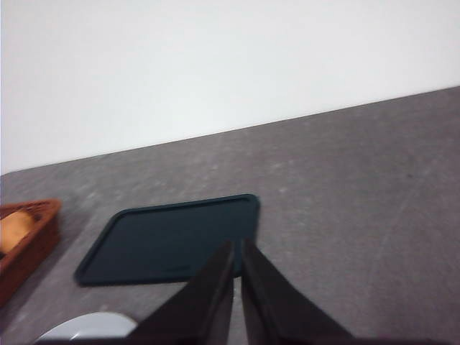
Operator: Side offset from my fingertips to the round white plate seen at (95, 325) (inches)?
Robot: 6.5 in to the left
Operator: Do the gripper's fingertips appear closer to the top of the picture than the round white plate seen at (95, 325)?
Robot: yes
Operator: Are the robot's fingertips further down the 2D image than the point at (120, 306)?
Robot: no
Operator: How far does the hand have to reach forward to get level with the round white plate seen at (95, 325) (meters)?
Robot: 0.187 m
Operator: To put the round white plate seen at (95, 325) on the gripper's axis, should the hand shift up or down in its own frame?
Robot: down
